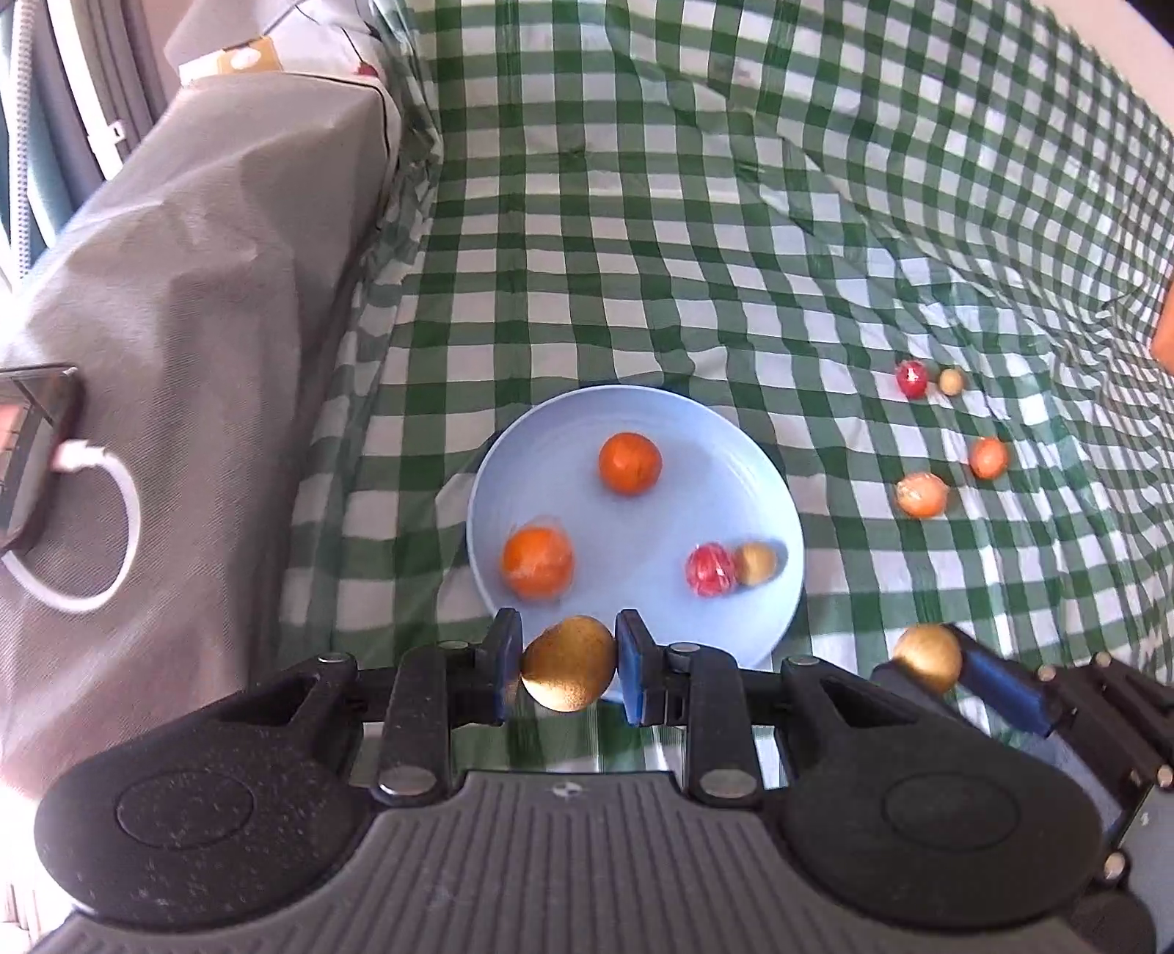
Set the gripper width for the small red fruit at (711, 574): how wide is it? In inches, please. Around 1.1in across.
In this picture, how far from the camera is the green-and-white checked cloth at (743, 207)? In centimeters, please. It's 47.9cm away.
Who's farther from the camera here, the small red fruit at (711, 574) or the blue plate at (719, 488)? the blue plate
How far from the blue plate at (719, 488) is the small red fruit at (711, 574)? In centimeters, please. roughly 7.1cm
